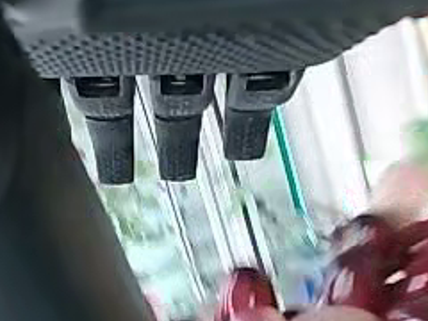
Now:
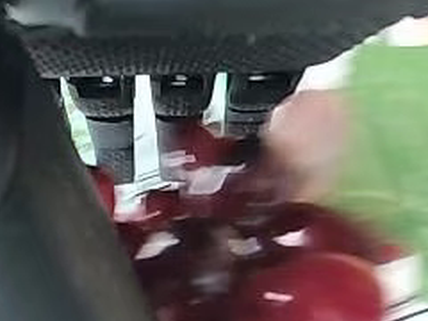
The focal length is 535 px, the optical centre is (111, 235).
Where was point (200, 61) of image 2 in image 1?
on the gripper
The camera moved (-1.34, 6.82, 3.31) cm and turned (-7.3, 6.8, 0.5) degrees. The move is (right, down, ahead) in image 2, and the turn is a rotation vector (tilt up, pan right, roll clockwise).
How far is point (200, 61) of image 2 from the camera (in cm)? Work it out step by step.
In image 1: it moves with the camera, so can't triangulate
Depth ≈ 8.4 cm
